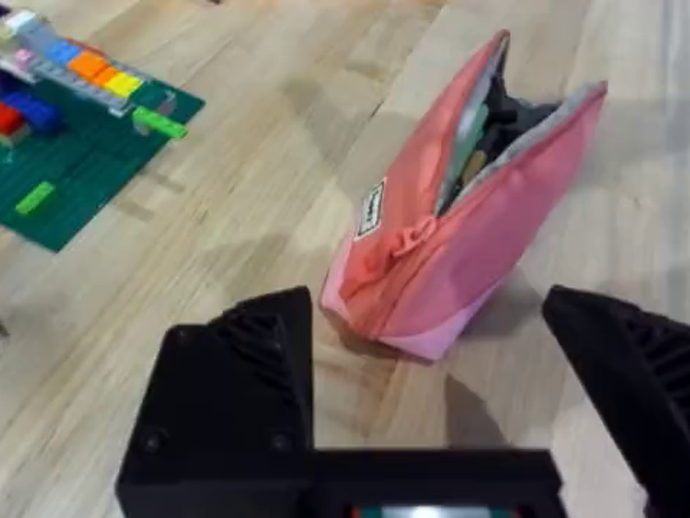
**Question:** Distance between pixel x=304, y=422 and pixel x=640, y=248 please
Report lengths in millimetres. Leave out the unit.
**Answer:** 341

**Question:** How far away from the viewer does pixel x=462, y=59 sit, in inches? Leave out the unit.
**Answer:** 19.1

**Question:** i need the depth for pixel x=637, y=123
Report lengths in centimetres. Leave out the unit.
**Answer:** 48.0

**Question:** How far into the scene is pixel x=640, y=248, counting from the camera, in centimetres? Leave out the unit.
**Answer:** 38.9

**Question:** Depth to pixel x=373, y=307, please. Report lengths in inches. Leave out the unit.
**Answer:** 10.4

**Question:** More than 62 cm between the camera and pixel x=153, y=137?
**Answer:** No

